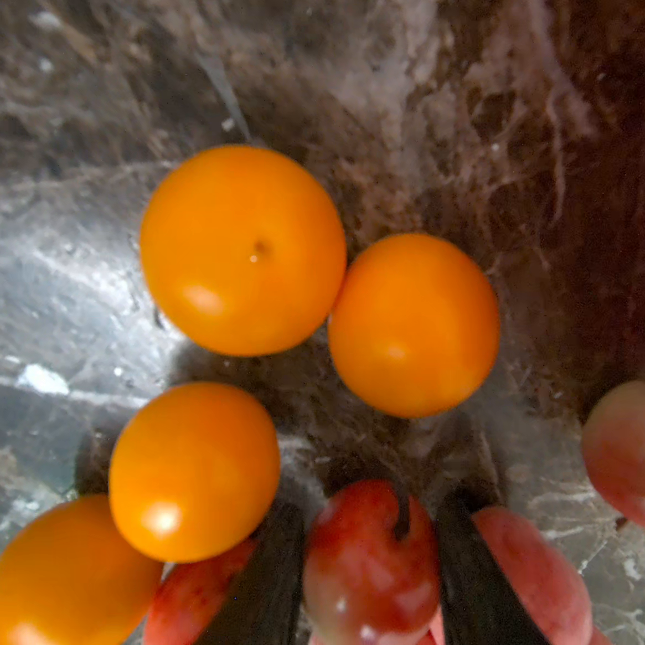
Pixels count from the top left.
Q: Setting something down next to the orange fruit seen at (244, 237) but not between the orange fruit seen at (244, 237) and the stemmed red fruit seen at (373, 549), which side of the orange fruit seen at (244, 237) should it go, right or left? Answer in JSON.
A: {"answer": "left"}
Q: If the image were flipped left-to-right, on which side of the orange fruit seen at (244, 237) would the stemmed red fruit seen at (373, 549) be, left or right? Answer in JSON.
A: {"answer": "left"}
